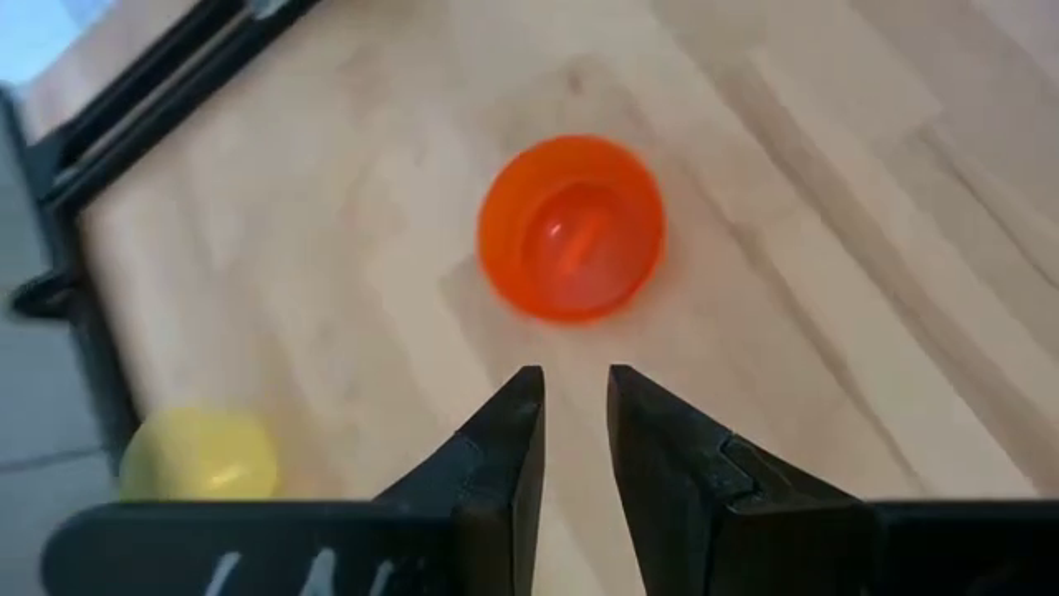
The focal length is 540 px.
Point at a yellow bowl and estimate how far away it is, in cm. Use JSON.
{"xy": [196, 456], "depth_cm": 42.3}
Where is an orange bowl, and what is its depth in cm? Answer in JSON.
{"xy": [571, 227], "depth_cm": 37.3}
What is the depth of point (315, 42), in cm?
47.0
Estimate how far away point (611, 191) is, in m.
0.368
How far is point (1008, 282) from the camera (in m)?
0.290
